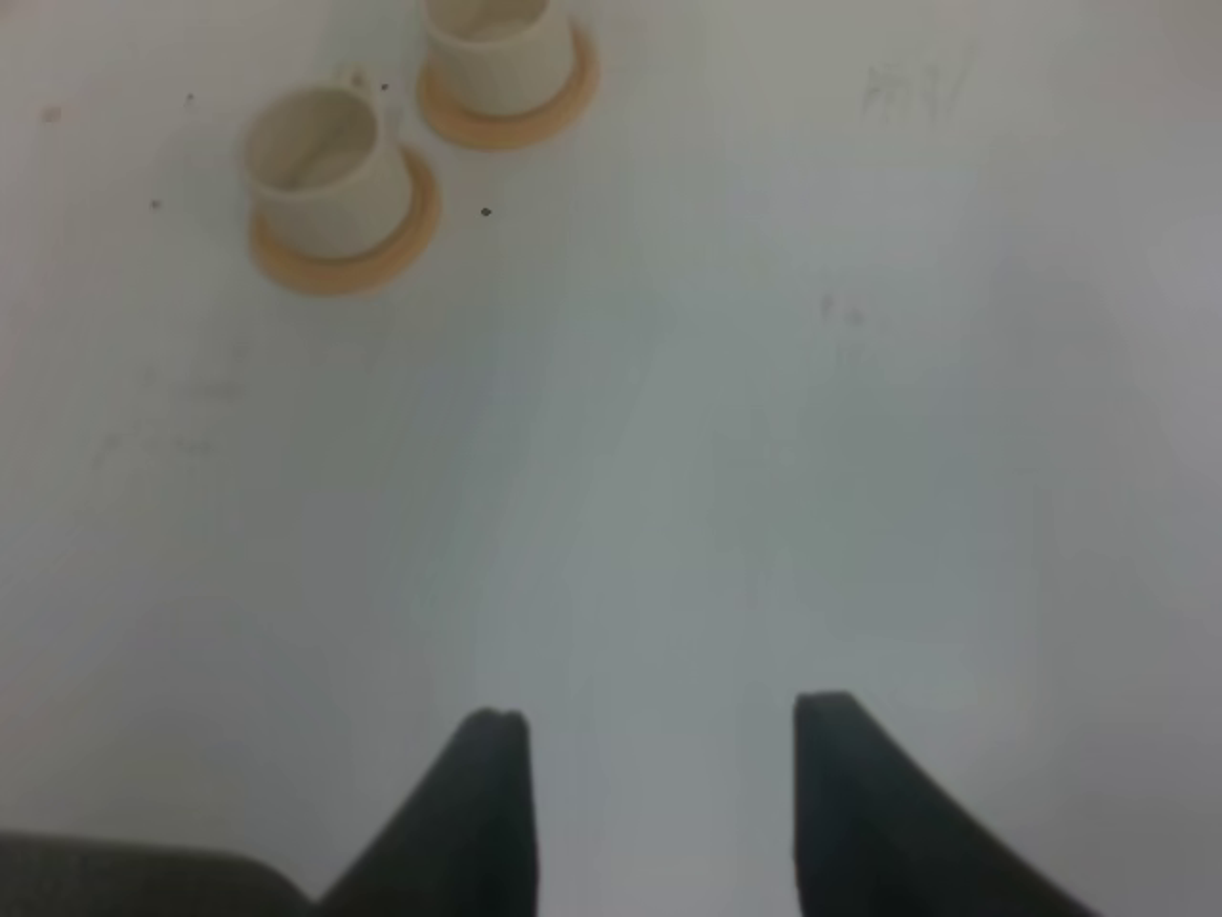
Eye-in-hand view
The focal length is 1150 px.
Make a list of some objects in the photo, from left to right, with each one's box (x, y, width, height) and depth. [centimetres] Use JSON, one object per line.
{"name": "white ceramic cup", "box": [242, 67, 170, 193], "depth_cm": 44.1}
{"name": "round wooden coaster", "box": [250, 147, 191, 149], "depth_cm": 43.9}
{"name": "round wooden coaster", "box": [416, 29, 184, 122], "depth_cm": 47.3}
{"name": "white ceramic cup", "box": [420, 0, 155, 117], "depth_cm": 43.6}

